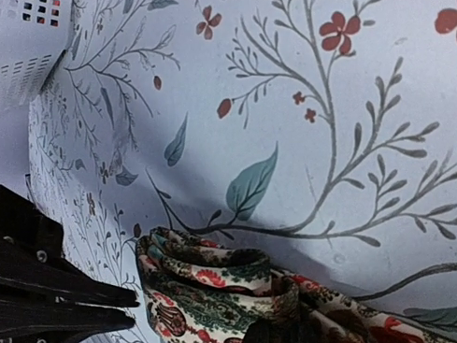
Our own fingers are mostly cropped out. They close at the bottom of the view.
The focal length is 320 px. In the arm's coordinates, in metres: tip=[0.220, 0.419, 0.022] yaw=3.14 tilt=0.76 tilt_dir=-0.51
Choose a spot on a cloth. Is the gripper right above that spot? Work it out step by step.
Cloth: pixel (206, 290)
Where the gripper would land: (279, 333)
Error right in the image ~ -0.018 m
Error up in the image ~ 0.016 m
Image right, in the arm's axes = (cos(yaw), sin(yaw)) = (cos(3.14), sin(3.14)) = (-1.000, 0.002)
Image up, in the arm's axes = (-sin(yaw), cos(yaw)) = (-0.002, -1.000)
Move = error right * image right + error up * image up = -0.018 * (-1.000, 0.002) + 0.016 * (-0.002, -1.000) = (0.018, -0.016) m
Goal = tip + move = (0.220, 0.419) + (0.018, -0.016) = (0.238, 0.403) m
Distance to move = sqrt(0.018**2 + (-0.016)**2) = 0.024 m
Lined up (within 0.02 m)? 0.024 >= 0.02, so no
